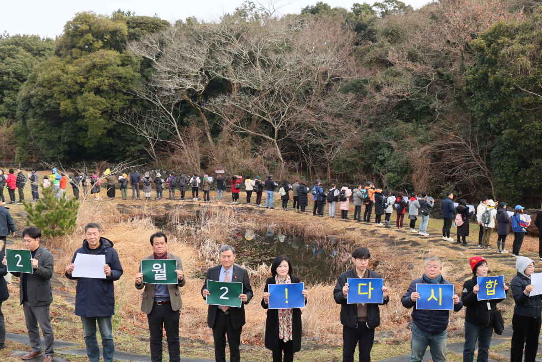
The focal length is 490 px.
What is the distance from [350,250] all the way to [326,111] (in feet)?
44.3

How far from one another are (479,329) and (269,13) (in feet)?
92.6

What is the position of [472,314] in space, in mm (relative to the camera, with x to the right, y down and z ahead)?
(2495, 1650, 6050)

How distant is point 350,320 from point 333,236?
13376 mm

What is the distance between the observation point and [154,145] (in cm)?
3434

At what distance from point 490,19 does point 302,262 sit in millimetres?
14902

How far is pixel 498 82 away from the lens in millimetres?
19443

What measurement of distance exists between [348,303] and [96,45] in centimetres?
3284

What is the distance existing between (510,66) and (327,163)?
12.7 metres

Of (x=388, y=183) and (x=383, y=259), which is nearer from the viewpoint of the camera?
(x=383, y=259)

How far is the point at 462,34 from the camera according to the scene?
2276 cm

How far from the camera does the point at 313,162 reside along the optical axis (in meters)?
31.1

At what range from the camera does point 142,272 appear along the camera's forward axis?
579 cm

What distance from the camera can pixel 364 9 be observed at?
3773 cm

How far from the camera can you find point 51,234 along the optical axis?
1315 centimetres

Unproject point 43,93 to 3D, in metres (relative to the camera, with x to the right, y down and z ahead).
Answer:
(-15.49, -5.95, 32.99)

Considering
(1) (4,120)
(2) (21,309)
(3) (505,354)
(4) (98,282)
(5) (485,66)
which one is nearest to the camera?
(4) (98,282)

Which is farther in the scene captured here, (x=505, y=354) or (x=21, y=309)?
(x=21, y=309)

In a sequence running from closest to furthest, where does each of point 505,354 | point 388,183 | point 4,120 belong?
point 505,354 < point 388,183 < point 4,120

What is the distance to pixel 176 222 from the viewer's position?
20.6 meters

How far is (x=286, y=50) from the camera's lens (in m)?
30.6

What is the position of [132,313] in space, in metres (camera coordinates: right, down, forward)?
(-2.87, 2.74, 9.99)
